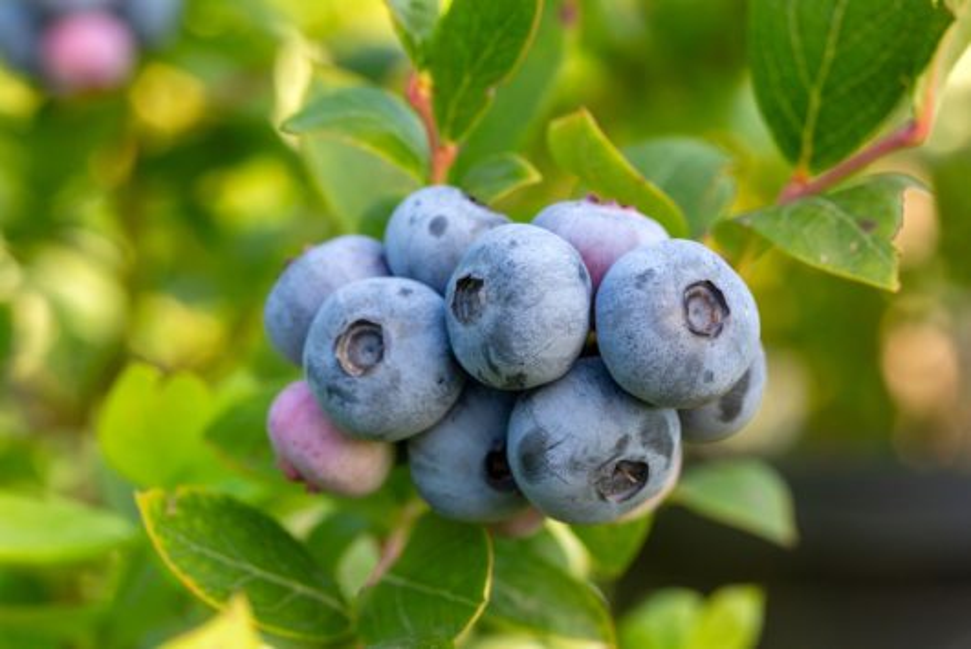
How far does the camera sit from the blueberry calyx at 706,308? -> 18.1 centimeters
How far is the pink unripe blueberry at 600,231 from me, looking through this camera? -> 19.0 centimeters
Tell me how far it is between the green leaf at 244,563 and the blueberry cluster at 512,358. -> 4.3 centimeters
distance from camera to the green leaf at 244,563? -> 20.4 centimeters
Is the blueberry at 592,448 farther from the camera than the berry stem at 876,149, or is it the other way around? -> the berry stem
